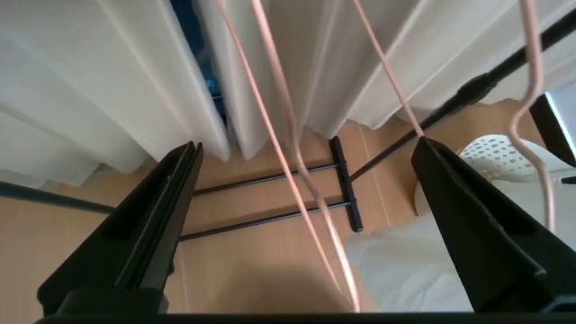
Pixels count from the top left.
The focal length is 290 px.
From pixel (364, 112), how far is pixel (309, 143)? (Unit: metres) Just the number. -> 0.259
Guess how far pixel (255, 257) is from the lens. (Unit: metres) Just the number. -> 1.126
Pixel (266, 224) and pixel (103, 80): distance? (Unit: metres) Just the number. -> 0.776
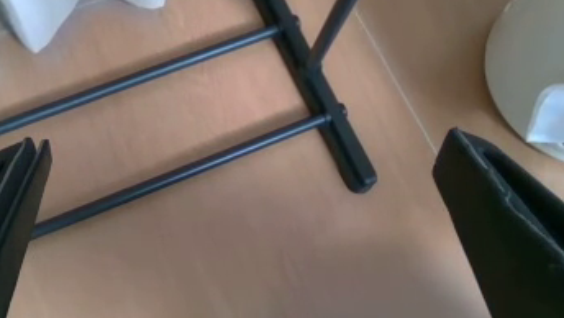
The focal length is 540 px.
From pixel (259, 136), how far is pixel (418, 143)? (Unit: metres) Just the number. -> 0.250
Guess how far pixel (259, 136) is from the lens. (Unit: metres) Just the number. -> 0.812
Pixel (312, 51) and pixel (354, 195): distance? (Unit: metres) Just the number. -> 0.222
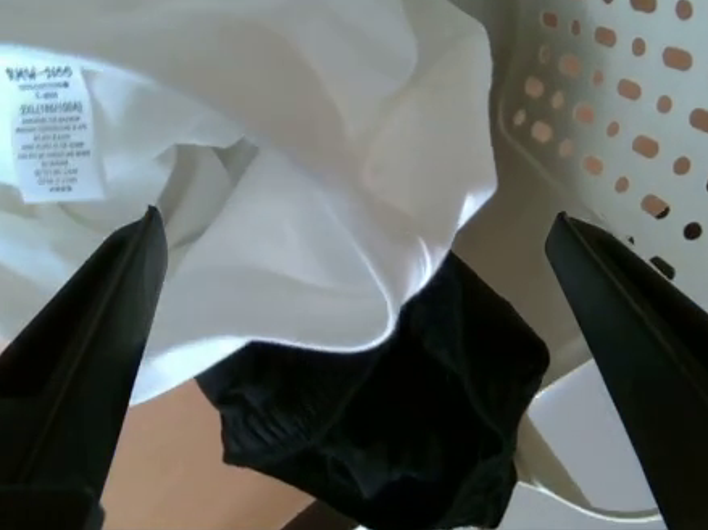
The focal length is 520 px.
From pixel (494, 406), how far is pixel (665, 71)? (Unit: metres) Just the number. -> 0.267
Guess how far pixel (234, 313) is from the lens. (Unit: metres) Just the number. -> 0.192
Pixel (234, 313) and pixel (234, 392): distance? (Unit: metres) Just the number. -> 0.104
